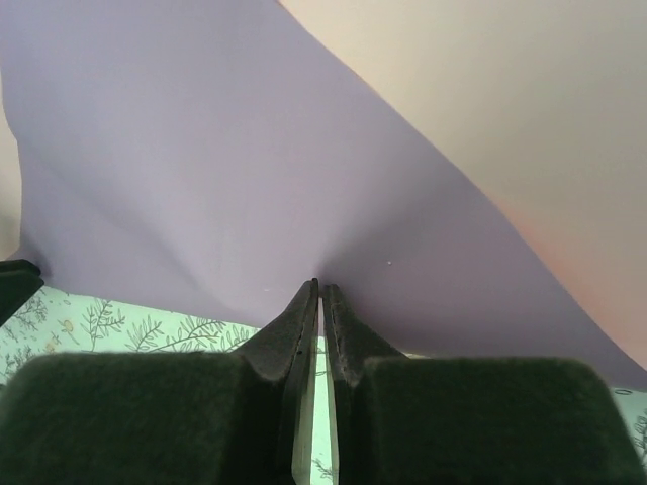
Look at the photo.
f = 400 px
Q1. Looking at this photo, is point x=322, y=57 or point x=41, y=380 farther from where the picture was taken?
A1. point x=322, y=57

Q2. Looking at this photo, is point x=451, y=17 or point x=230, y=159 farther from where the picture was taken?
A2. point x=230, y=159

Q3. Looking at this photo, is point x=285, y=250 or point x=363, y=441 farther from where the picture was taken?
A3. point x=285, y=250

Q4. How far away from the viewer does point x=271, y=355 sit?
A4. 8 centimetres

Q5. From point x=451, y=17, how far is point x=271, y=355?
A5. 10 centimetres

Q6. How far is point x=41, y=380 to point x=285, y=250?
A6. 12 centimetres

